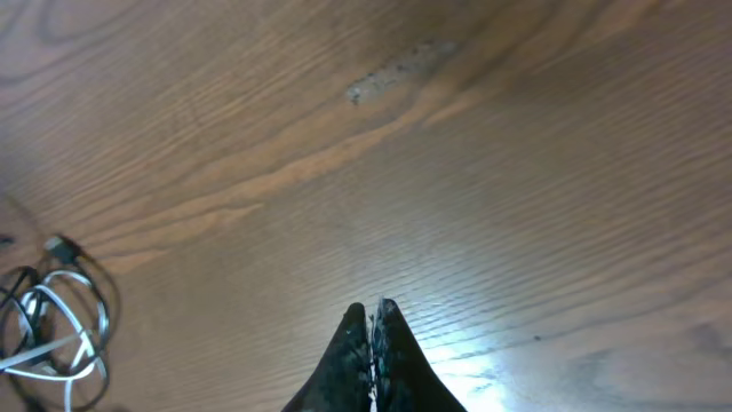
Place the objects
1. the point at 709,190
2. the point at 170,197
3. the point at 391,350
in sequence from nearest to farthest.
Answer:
the point at 391,350, the point at 709,190, the point at 170,197

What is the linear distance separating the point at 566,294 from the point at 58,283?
0.453 metres

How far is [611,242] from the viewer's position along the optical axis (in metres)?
0.232

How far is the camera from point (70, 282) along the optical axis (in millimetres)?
361

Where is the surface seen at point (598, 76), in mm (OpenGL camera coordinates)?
(147, 80, -229)

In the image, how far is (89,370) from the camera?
36.0 cm

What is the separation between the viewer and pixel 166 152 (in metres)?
0.322

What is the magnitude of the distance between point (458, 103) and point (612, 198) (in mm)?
114

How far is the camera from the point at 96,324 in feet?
1.165

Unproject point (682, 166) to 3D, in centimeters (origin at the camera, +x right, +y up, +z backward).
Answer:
(19.1, 2.3, -22.0)

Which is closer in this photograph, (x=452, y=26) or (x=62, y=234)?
(x=452, y=26)

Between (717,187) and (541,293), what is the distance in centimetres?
11.7

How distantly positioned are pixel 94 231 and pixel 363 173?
0.270 meters

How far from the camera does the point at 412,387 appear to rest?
0.061 meters

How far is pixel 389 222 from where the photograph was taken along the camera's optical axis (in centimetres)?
27.0

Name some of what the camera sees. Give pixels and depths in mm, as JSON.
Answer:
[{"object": "pale scuff", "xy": [395, 71], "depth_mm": 264}]

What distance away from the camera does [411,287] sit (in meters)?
0.269
